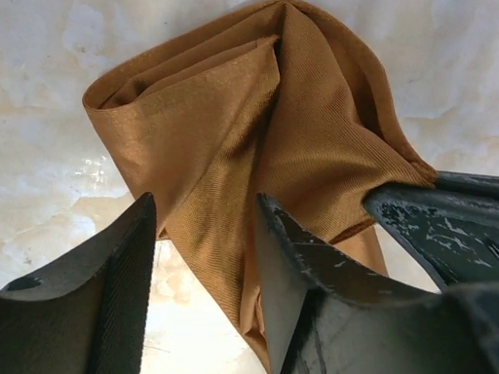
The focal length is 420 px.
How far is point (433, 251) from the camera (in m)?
0.130
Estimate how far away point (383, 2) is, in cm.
16.6
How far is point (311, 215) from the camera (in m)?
0.148
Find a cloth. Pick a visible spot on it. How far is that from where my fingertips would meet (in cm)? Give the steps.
Where the fingertips would meet: at (205, 204), depth ≈ 14.9 cm
Cloth: at (246, 111), depth ≈ 14.9 cm
Ahead = object depth − fingertip depth = 14.9 − 14.9 = 0.0 cm
Right of the fingertips ≈ 1.4 cm
Down from the fingertips ≈ -3.3 cm
Total distance = √(ahead² + right² + down²) = √(0.0² + 1.4² + (-3.3)²) = 3.6 cm
